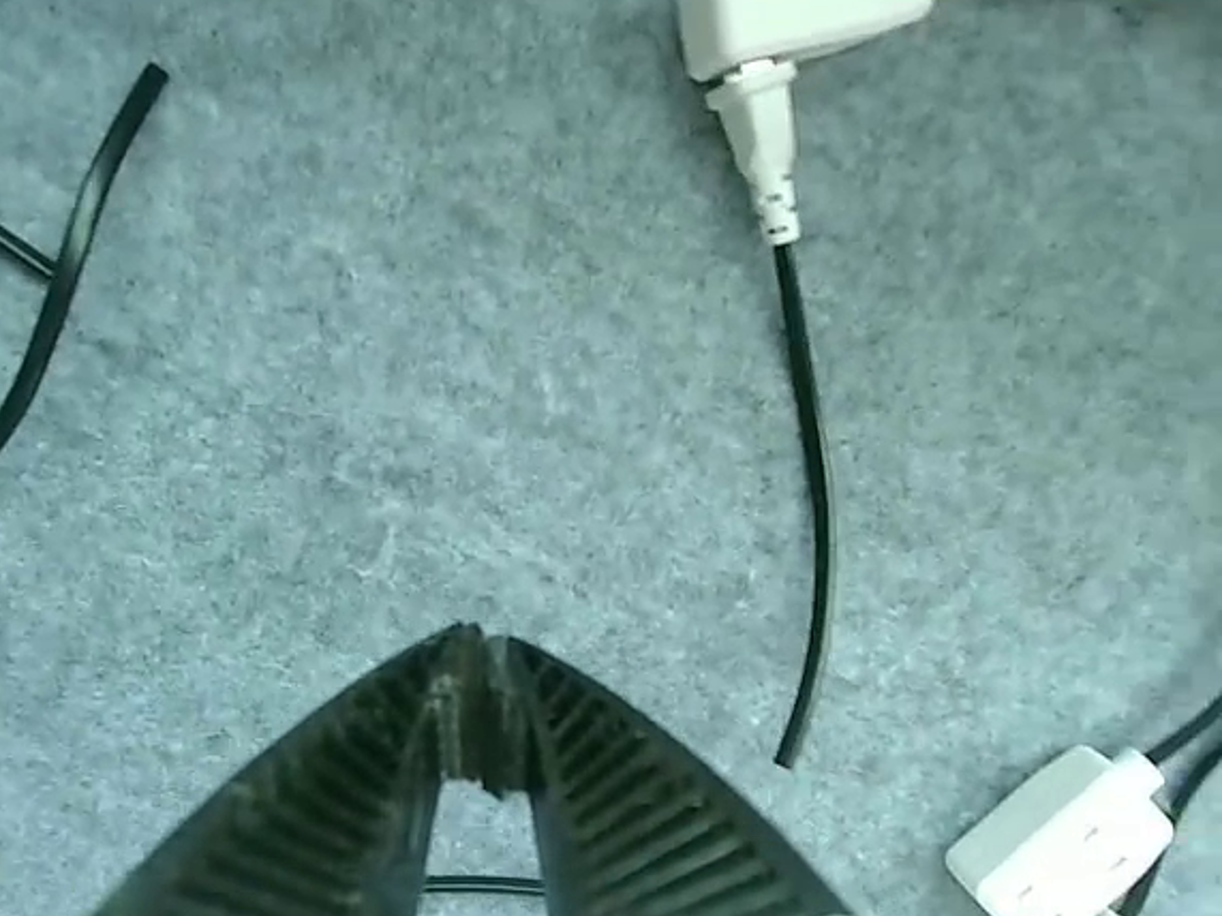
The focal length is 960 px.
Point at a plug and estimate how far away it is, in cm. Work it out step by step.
Location: (1073, 840)
Endpoints: (989, 913), (1154, 767)
Apparent size = √((1154 - 989)² + (913 - 767)²) = 220 px
Real size ≈ 5.6 cm
Depth = focal length · real size / apparent size = 960 · 5.6 / 220 = 24.4 cm
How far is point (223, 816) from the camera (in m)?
0.091
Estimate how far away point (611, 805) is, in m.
0.093
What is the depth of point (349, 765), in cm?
9.9
